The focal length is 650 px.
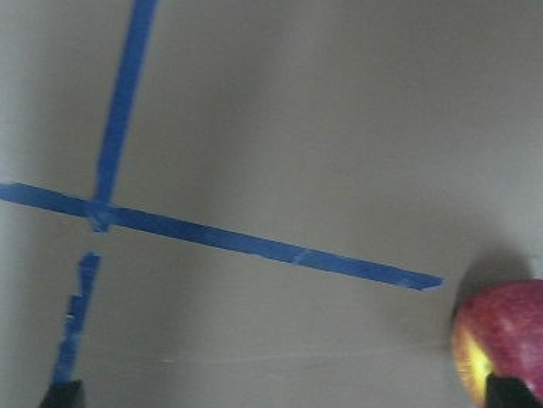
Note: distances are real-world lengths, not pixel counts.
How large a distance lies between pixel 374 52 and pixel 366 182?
65 millimetres

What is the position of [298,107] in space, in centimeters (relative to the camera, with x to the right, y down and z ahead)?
(1.3, -4.6, 31.1)

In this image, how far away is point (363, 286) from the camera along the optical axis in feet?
1.163

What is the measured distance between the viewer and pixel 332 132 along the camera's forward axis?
0.319 meters

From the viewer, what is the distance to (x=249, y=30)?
11.55 inches

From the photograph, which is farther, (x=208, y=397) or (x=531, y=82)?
(x=208, y=397)

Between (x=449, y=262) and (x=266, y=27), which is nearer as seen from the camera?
(x=266, y=27)

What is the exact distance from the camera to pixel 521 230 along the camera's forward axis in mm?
361

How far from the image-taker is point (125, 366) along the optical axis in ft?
1.129

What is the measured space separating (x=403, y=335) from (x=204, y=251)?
0.405 ft

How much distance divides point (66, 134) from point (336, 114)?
12.8cm

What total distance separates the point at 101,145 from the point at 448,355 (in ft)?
0.742

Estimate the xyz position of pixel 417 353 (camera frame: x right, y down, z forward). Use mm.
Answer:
(81, 83, 377)

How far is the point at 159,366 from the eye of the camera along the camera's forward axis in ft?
1.142

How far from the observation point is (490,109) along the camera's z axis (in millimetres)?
331

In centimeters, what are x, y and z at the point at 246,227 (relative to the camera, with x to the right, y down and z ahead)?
(-1.2, 1.2, 32.9)

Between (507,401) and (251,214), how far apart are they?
0.654 feet

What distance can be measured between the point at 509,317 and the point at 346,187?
0.101m

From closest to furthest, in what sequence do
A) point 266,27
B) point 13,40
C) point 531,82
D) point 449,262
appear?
point 13,40, point 266,27, point 531,82, point 449,262

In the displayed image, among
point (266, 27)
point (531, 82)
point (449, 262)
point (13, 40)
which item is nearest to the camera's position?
point (13, 40)

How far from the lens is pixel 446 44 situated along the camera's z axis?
314 mm

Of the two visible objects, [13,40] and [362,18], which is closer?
[13,40]

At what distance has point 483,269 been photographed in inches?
14.40
